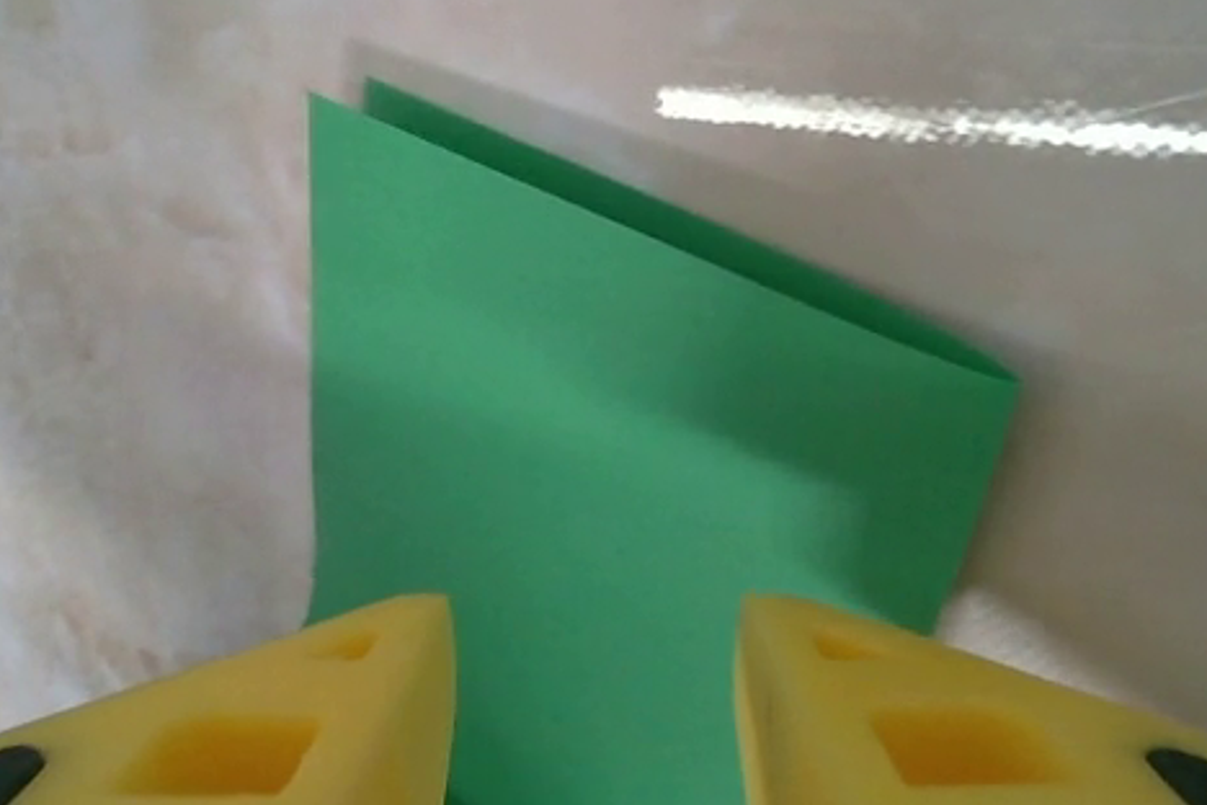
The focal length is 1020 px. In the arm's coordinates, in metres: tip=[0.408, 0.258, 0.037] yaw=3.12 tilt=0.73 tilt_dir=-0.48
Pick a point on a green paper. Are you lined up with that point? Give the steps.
Green paper: pixel (604, 416)
Going straight down, the gripper lands at: (738, 549)
Offset right in the picture ≈ -0.019 m
Offset up in the picture ≈ 0.012 m
Picture right, in the arm's axes = (cos(yaw), sin(yaw)) = (cos(3.12), sin(3.12)) = (-1.000, 0.022)
Picture up, in the arm's axes = (-sin(yaw), cos(yaw)) = (-0.022, -1.000)
Move = offset right × picture right + offset up × picture up = -0.019 × (-1.000, 0.022) + 0.012 × (-0.022, -1.000) = (0.019, -0.012) m
New position = tip + move = (0.408, 0.258) + (0.019, -0.012) = (0.427, 0.246) m
Distance to move = √(0.019² + (-0.012)²) = 0.022 m
Lined up (within 0.02 m)? 0.022 ≥ 0.02, so no
